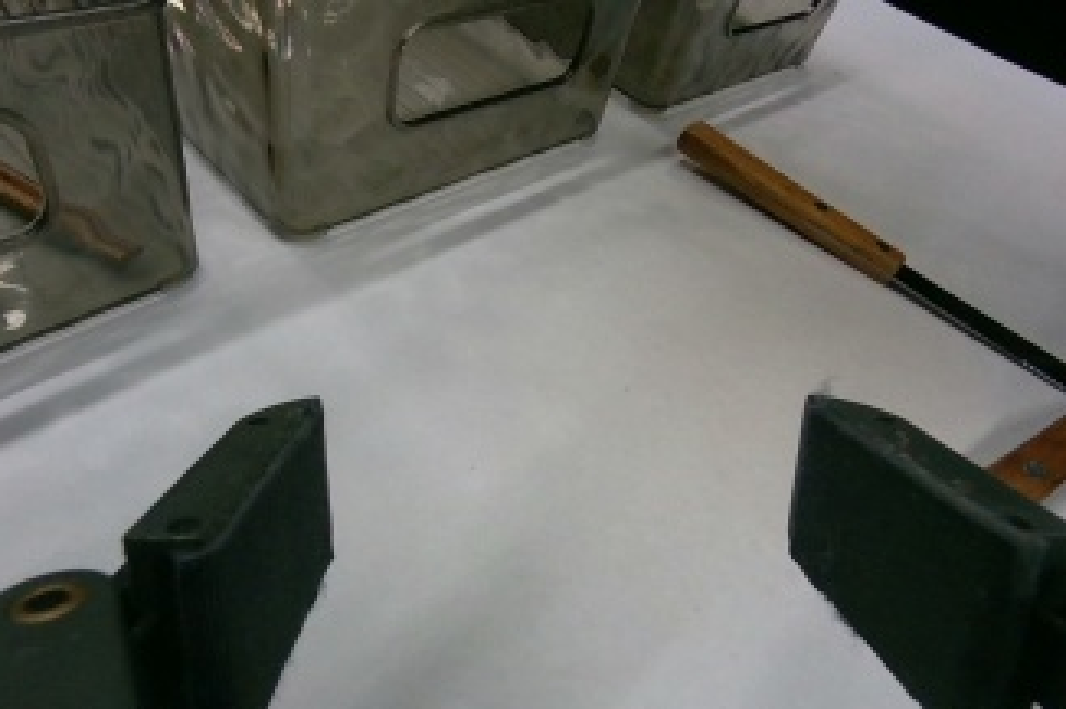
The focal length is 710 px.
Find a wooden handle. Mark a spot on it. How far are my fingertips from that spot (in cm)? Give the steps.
Where the fingertips would meet: pixel (570, 432), depth ≈ 11.2 cm
Wooden handle: pixel (724, 161), depth ≈ 27.8 cm
Forward = object depth - fingertip depth = 27.8 - 11.2 = 16.6 cm
Right of the fingertips ≈ 7.6 cm
Down from the fingertips ≈ -9.7 cm
Straight-line distance = sqrt(forward^2 + right^2 + down^2) = sqrt(16.6^2 + 7.6^2 + (-9.7)^2) = 20.7 cm
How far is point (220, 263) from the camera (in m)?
0.205
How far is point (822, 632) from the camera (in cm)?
16.5
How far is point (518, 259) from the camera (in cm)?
23.3
